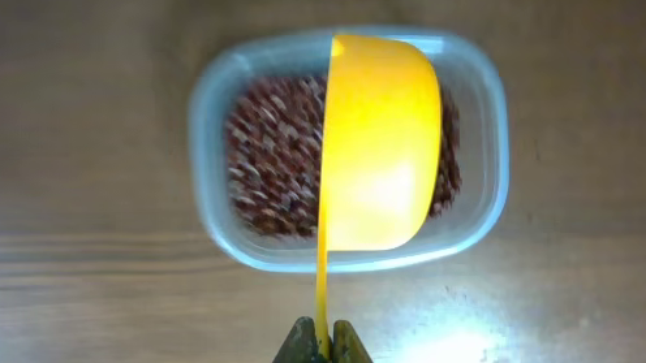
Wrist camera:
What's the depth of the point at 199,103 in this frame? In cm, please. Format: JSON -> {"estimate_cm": 20.7}
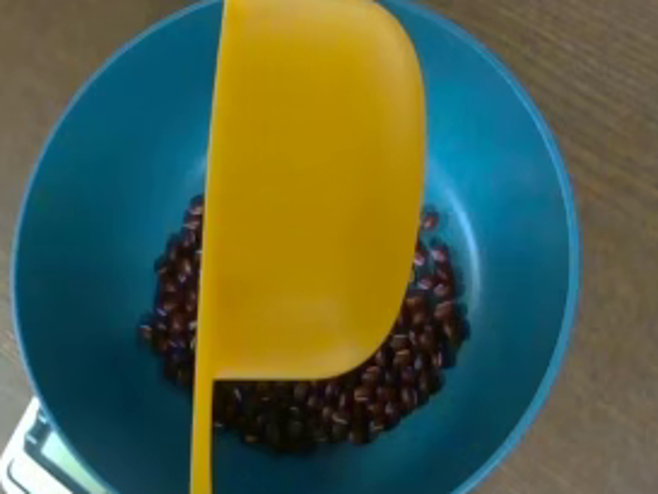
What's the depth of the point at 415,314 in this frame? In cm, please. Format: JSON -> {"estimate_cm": 27.7}
